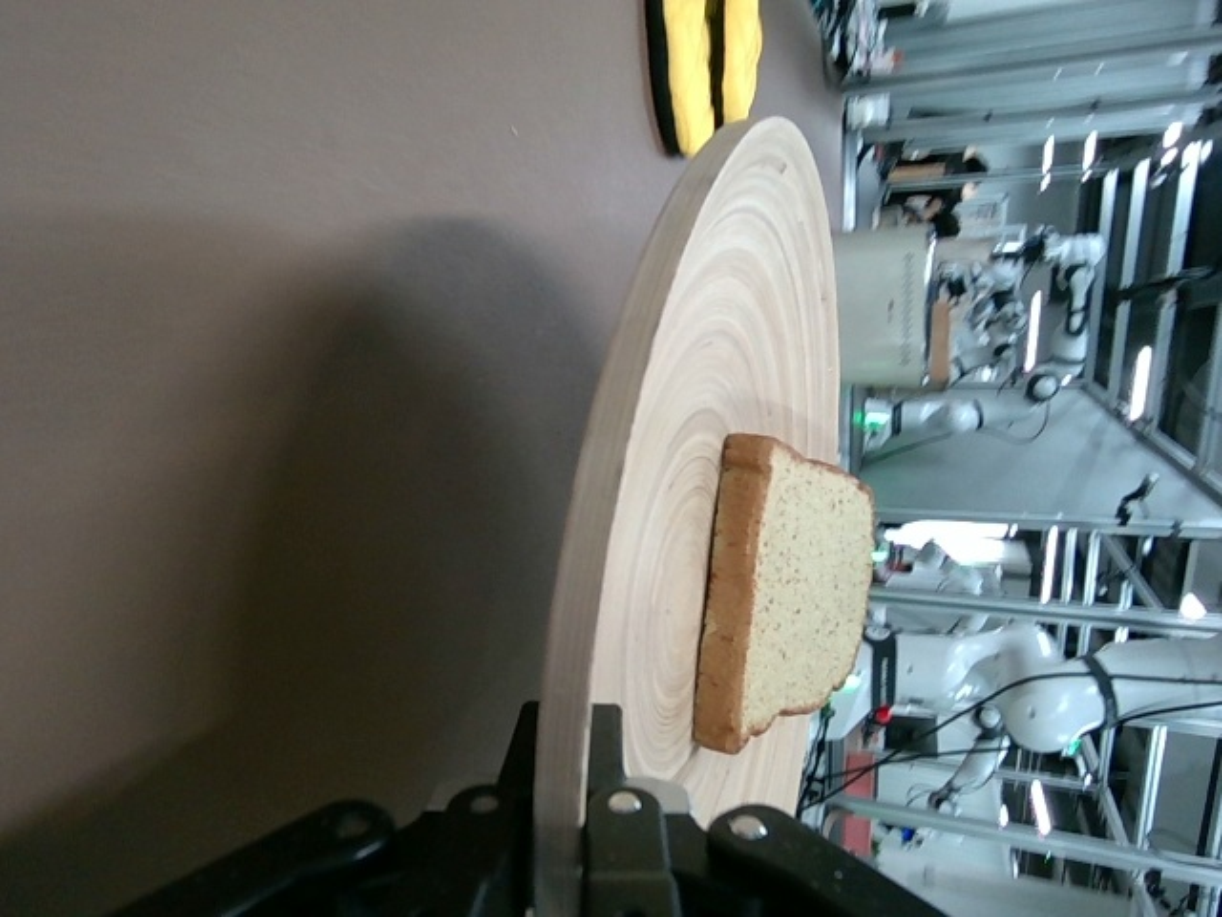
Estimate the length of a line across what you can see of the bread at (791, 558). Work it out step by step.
Actual size: about 9.3 cm
Endpoints: (772, 720), (803, 457)
Apparent size = sqrt((803 - 772)^2 + (720 - 457)^2) = 265 px
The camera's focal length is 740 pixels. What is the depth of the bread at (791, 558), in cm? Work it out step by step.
Depth = focal length * actual size / apparent size = 740 * 9.3 / 265 = 26.0 cm
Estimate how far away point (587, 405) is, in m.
0.35
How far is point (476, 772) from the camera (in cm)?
26.9
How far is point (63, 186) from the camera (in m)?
0.13
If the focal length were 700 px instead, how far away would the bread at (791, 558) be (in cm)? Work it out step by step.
Depth = focal length * actual size / apparent size = 700 * 9.3 / 265 = 24.6 cm
